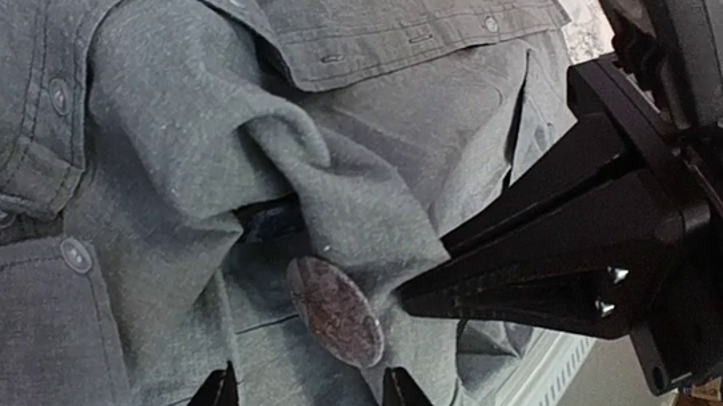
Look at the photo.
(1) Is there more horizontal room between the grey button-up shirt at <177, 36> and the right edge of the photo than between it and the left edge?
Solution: yes
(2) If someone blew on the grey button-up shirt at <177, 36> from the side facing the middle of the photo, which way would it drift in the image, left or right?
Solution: left
